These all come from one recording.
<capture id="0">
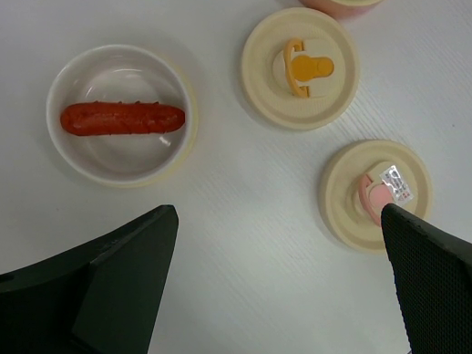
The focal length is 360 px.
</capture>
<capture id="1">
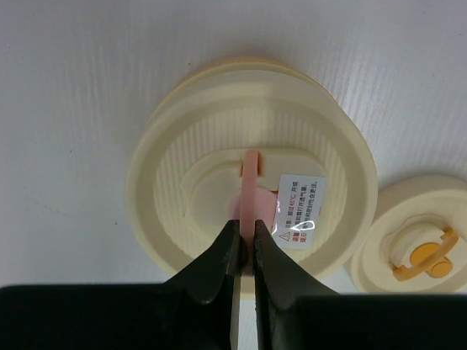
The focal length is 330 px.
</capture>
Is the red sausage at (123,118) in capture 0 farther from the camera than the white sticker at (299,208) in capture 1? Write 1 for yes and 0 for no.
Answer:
1
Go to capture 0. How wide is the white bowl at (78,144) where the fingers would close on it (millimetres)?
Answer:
113 mm
